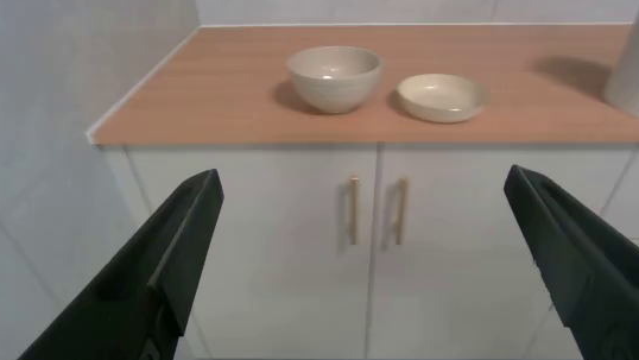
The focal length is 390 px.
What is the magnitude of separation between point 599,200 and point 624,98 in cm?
16.8

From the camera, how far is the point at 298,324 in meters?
0.88

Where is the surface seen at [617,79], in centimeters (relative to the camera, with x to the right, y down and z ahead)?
(47.0, -16.0, 59.0)

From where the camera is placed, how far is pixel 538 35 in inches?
35.94

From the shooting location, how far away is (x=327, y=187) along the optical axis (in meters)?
0.63

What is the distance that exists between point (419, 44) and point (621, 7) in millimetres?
552

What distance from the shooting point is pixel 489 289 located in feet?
2.54

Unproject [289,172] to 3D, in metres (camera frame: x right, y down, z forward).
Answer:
(-0.047, -0.011, 0.613)

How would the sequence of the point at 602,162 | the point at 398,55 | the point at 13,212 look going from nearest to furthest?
the point at 13,212, the point at 602,162, the point at 398,55

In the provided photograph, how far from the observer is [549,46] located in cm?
85.4

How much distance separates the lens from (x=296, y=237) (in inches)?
27.80

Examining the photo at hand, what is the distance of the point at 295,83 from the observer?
57.1 centimetres

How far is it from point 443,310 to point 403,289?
122mm

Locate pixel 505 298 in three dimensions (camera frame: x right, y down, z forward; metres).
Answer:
(0.395, 0.252, 0.789)

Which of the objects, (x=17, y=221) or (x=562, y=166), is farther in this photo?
(x=562, y=166)

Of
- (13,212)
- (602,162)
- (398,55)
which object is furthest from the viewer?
(398,55)

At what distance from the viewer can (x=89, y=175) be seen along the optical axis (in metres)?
0.57

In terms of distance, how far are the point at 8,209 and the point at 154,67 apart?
1.298 ft

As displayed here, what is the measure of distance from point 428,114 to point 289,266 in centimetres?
39.5

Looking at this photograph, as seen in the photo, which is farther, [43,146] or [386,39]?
[386,39]

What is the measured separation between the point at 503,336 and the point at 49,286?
2.951ft

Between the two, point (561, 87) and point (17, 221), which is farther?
point (561, 87)

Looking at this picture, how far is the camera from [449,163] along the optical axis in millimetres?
591
